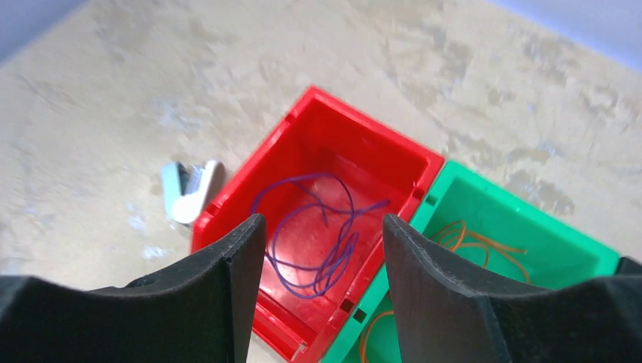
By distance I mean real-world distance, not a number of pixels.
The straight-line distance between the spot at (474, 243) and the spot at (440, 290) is 0.225 m.
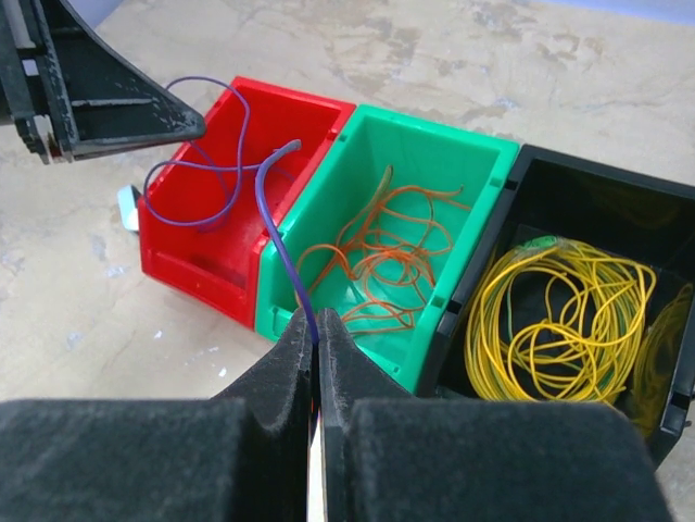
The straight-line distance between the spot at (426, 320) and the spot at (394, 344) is 0.078 m.
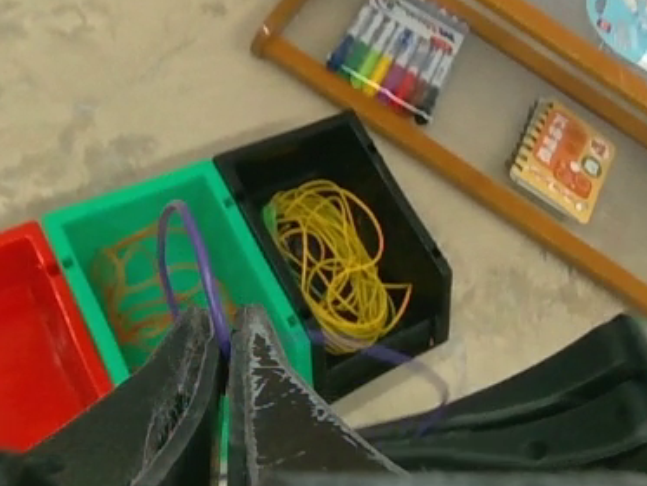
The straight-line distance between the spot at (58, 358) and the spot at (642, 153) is 0.565 m.
